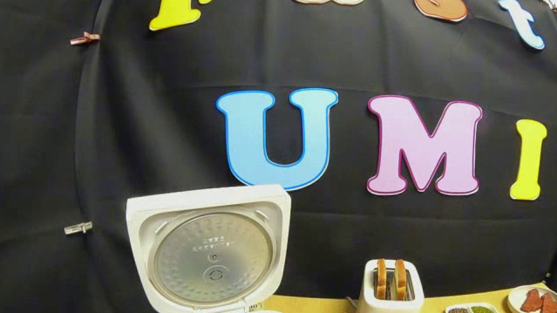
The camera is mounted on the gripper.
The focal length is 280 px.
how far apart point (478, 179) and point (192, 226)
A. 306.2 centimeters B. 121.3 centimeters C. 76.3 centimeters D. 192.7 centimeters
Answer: C.
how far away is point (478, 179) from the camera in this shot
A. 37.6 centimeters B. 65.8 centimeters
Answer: B.
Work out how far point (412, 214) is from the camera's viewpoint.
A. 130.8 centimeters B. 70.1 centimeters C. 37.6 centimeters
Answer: B.
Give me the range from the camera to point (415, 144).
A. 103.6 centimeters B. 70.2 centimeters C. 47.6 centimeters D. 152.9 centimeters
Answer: B.
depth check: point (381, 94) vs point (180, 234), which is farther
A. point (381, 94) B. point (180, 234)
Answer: A.
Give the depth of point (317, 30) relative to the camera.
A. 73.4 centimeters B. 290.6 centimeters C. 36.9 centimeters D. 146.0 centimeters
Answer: A.
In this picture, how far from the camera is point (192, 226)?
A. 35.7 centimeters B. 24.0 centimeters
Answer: A.
